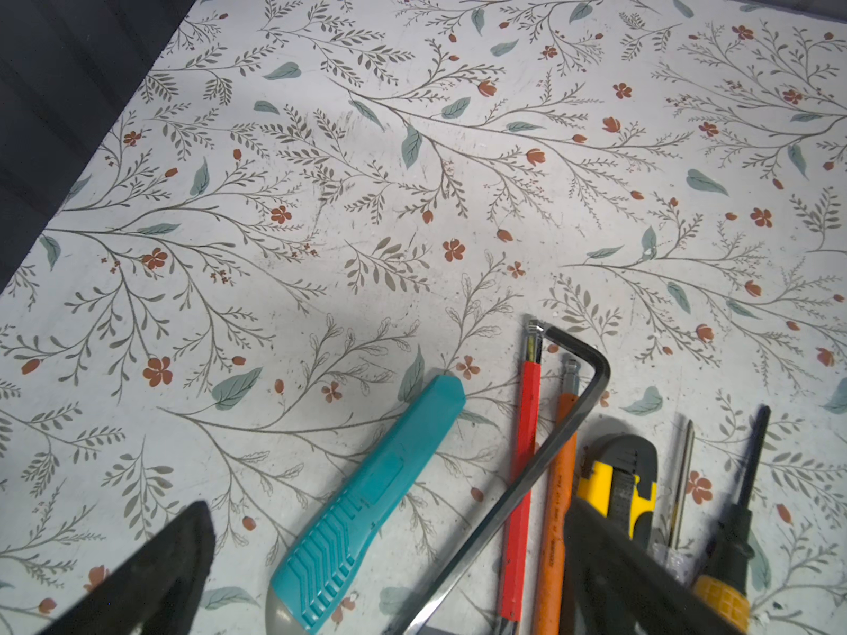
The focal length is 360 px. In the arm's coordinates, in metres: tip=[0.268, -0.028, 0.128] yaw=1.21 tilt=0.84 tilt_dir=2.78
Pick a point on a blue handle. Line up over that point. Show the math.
Blue handle: at (314, 576)
Spot straight below the gripper: (382, 496)
Offset right in the image ≈ -0.034 m
Offset up in the image ≈ -0.034 m
Image right, in the arm's axes = (cos(yaw), sin(yaw)) = (cos(1.21), sin(1.21)) = (0.353, 0.936)
Image up, in the arm's axes = (-sin(yaw), cos(yaw)) = (-0.936, 0.353)
Move = offset right × image right + offset up × image up = -0.034 × (0.353, 0.936) + (-0.034) × (-0.936, 0.353) = (0.020, -0.044) m
Target = tip + move = (0.268, -0.028) + (0.020, -0.044) = (0.288, -0.072) m
Distance to move = √(0.020² + (-0.044)²) = 0.048 m
Lined up before the move (within 0.02 m)? 0.048 ≥ 0.02, so no
